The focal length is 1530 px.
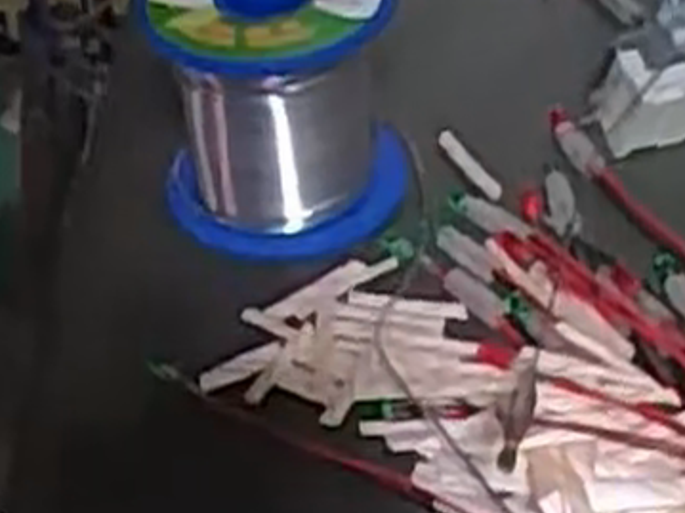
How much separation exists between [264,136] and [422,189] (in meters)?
0.053

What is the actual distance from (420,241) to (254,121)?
0.054 meters

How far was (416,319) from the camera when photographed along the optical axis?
0.383 m

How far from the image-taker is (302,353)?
0.374 m

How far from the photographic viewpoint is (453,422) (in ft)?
1.153

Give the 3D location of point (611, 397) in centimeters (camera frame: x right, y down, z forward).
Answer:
(6.2, 3.3, 35.3)

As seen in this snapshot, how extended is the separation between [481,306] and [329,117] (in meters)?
0.062

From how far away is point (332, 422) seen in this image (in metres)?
0.362

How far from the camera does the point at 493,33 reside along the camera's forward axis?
0.475 meters

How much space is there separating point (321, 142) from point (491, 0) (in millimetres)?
117

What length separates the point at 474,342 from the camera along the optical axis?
0.373m

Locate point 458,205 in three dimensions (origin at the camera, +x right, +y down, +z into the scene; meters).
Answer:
(0.031, -0.014, 0.411)

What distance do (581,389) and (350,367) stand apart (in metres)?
0.055

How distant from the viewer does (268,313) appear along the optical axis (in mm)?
384

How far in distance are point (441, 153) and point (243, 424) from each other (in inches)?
4.47

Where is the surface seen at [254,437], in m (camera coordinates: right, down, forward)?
(-0.021, 0.043, 0.362)

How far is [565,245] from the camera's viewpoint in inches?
15.55

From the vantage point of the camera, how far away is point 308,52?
0.373 m
